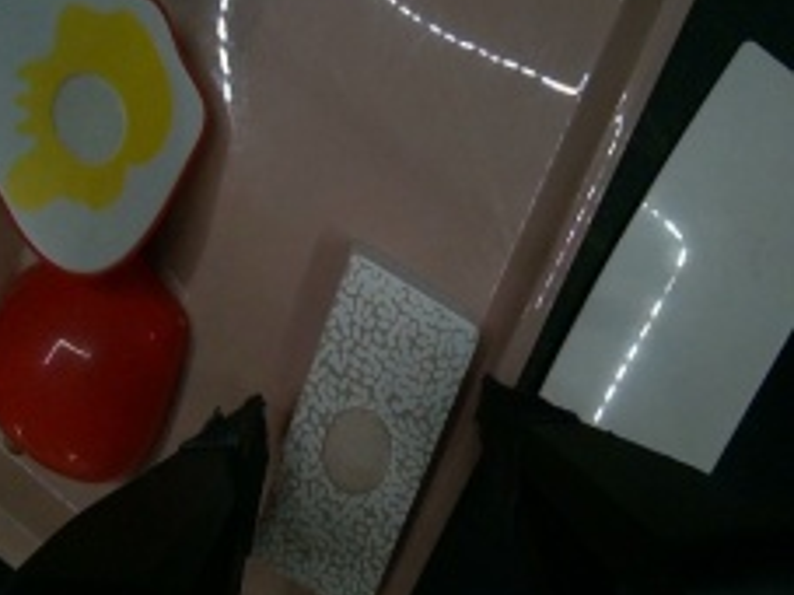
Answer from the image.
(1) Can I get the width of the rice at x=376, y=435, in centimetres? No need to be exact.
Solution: For the rice at x=376, y=435, the width is 4 cm.
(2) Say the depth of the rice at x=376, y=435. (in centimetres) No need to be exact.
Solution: The camera is separated from the rice at x=376, y=435 by 16 cm.
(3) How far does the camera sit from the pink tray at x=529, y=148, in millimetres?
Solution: The pink tray at x=529, y=148 lies at roughly 162 mm from the camera.
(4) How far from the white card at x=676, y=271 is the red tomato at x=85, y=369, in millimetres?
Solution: The red tomato at x=85, y=369 and the white card at x=676, y=271 are 175 mm apart.
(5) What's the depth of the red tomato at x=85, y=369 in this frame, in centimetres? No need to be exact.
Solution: From where the picture was taken, the red tomato at x=85, y=369 is about 16 cm away.
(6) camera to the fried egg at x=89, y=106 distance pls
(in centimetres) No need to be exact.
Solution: The fried egg at x=89, y=106 lies at roughly 15 cm from the camera.
